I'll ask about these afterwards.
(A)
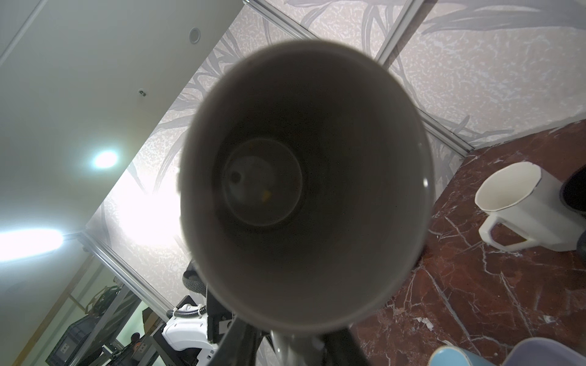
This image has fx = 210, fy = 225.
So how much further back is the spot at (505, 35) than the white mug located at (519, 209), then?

That's about 0.128 m.

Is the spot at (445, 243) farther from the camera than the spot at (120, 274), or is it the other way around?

The spot at (120, 274) is deeper.

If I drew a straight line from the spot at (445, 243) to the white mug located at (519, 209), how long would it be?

Somewhere around 0.261 m.

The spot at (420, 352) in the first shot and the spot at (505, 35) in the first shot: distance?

I'd say 0.597 m.

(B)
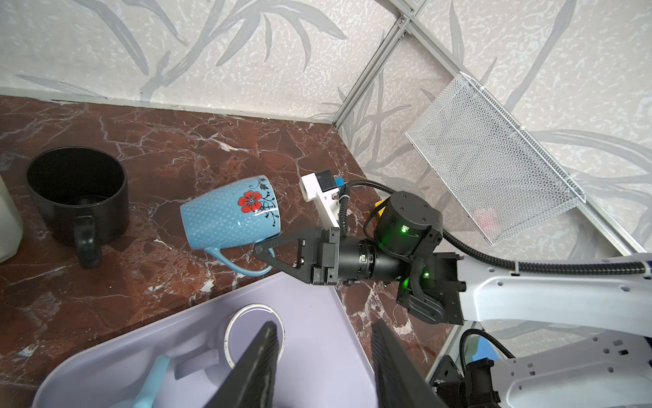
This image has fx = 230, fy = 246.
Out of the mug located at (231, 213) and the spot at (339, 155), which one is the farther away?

The spot at (339, 155) is farther.

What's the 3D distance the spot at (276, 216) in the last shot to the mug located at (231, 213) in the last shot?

That's roughly 0.052 m.

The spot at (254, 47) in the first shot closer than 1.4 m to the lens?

Yes.

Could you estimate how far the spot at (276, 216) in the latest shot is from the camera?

Looks like 0.283 m.

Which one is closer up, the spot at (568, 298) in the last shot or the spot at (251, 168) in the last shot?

It's the spot at (568, 298) in the last shot.

